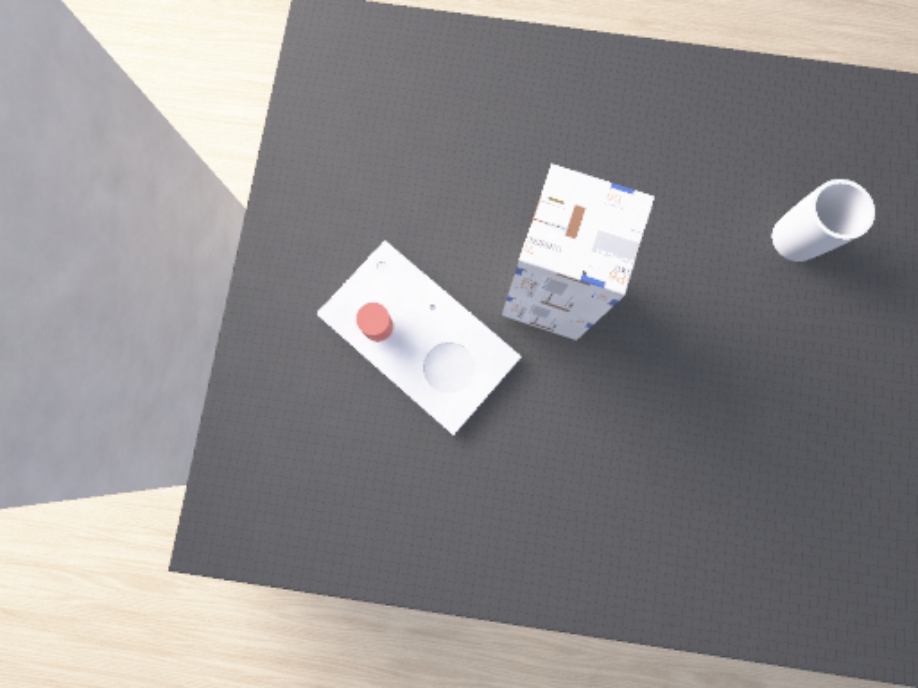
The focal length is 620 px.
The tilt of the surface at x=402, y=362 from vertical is 90 deg.
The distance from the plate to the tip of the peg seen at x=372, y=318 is 3.5 cm.
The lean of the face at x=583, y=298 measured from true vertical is 0 deg.
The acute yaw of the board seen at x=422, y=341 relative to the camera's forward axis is 49 deg.
